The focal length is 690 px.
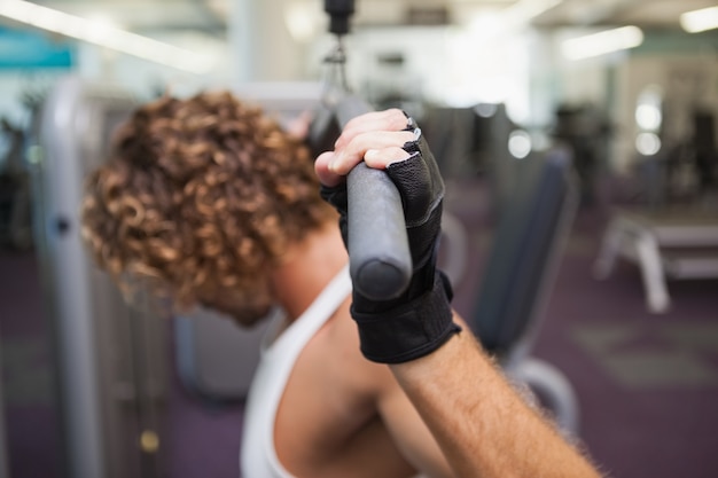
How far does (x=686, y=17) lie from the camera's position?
12.3 metres

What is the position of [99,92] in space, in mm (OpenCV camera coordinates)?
(-585, -330, 1556)

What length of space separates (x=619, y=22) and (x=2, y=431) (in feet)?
47.1

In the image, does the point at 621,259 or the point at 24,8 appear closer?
the point at 621,259

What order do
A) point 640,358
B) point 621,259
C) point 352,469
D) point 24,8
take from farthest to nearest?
point 24,8 > point 621,259 > point 640,358 > point 352,469

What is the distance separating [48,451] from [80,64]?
12.8 meters

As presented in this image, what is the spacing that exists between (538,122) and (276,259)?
567 inches

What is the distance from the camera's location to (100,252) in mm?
1079

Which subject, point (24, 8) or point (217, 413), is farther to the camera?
point (24, 8)

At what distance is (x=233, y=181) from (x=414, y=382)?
566 millimetres

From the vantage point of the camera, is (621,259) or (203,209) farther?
(621,259)

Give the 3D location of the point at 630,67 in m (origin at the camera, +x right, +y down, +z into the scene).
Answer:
(4.75, -3.01, 12.10)

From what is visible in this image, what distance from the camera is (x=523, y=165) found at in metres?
2.12

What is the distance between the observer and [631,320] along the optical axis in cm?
406

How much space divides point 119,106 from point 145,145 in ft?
2.42

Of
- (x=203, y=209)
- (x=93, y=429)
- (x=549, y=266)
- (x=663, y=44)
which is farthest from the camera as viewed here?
(x=663, y=44)

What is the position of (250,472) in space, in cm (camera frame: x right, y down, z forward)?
(-14, 31, 91)

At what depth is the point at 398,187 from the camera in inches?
16.2

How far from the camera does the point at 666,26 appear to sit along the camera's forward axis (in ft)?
44.7

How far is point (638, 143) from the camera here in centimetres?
1182

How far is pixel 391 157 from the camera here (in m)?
0.43

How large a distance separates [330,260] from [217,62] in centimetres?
1932

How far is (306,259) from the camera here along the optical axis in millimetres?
1015
